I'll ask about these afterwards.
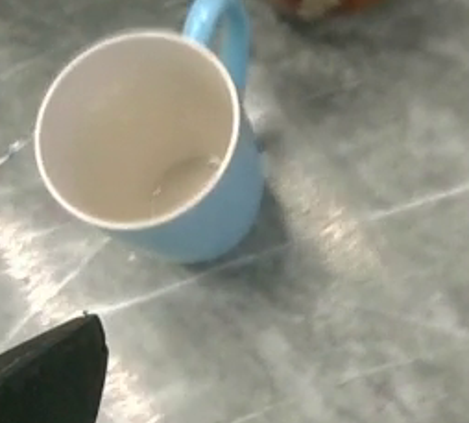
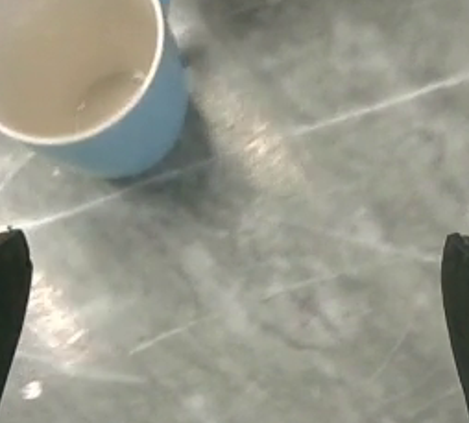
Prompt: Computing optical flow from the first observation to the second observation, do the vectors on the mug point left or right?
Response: left

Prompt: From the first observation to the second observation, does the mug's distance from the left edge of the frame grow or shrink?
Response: shrink

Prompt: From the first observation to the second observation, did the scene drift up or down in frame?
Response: up

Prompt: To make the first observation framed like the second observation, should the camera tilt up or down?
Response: down

